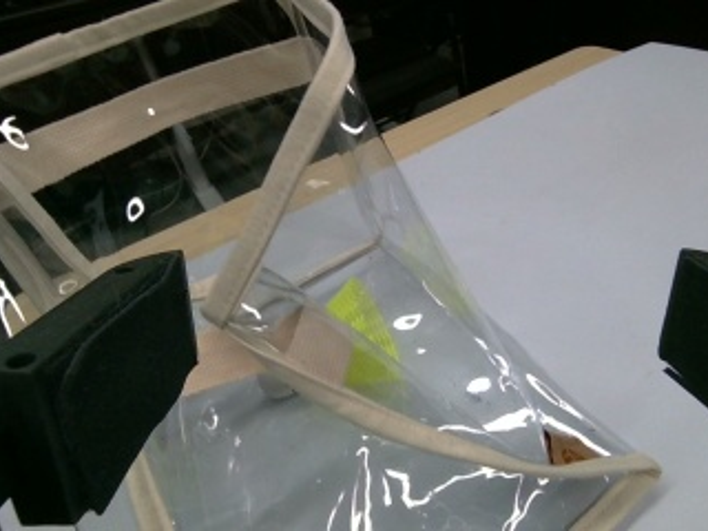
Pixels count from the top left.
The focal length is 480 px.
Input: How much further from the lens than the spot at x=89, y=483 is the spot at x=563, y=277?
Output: 26.1 cm
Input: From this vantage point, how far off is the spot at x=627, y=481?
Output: 21.2 cm
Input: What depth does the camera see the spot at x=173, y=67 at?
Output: 27.6 cm
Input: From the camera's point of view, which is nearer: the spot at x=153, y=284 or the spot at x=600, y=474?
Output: the spot at x=153, y=284
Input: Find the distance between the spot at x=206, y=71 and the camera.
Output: 28.0 cm
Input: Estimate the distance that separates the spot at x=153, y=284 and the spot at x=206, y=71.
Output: 23.7 cm
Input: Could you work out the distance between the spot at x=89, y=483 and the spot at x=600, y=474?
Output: 20.9 cm
